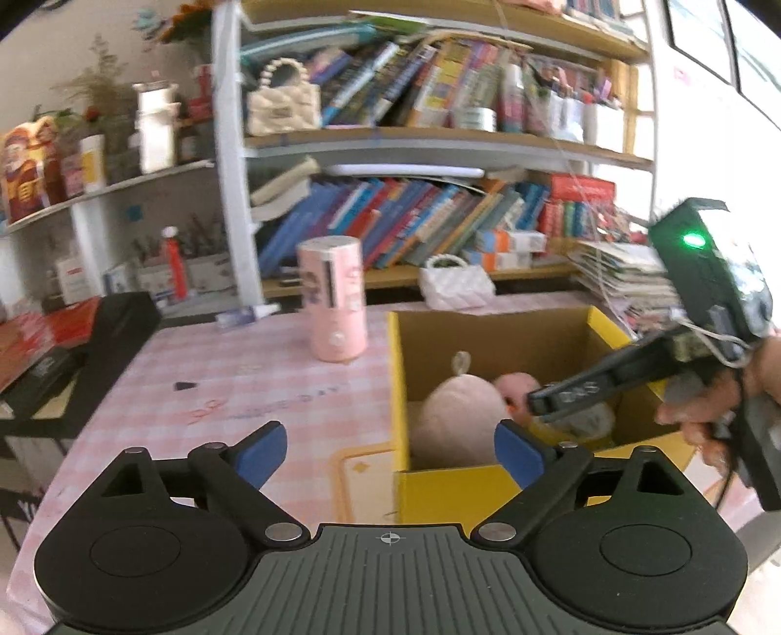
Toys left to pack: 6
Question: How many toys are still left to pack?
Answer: There are 6 toys left to pack.

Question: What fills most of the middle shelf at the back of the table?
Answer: A row of books

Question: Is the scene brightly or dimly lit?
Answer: Brightly lit

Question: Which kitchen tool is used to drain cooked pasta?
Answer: A colander

Question: Of the white quilted handbag near (x=456, y=288) and the pink cylinder near (x=337, y=303), which one is farther from the camera? Tell me briefly.
Answer: Probably the white quilted handbag.

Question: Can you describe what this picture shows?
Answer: A black gripper faces a table with a checkered pink cover, where a yellow box holds soft toys in front of crowded bookshelves, and a hand holds another black device on the right.

